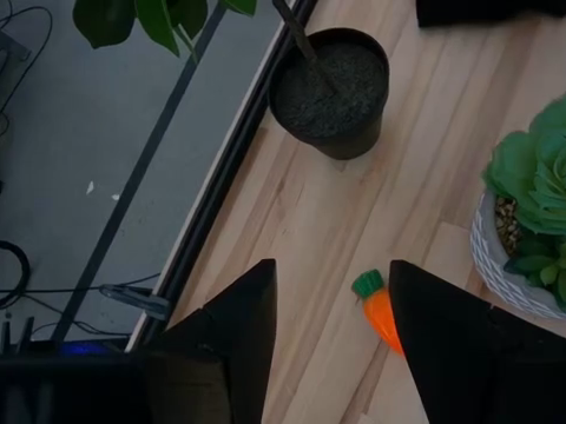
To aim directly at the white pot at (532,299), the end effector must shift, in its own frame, down.
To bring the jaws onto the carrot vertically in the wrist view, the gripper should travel 5.3 in down.
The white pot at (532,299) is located 7.7 in from the end effector's fingertips.
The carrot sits 14.5 in from the camera.
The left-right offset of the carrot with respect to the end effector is 2.1 in right.
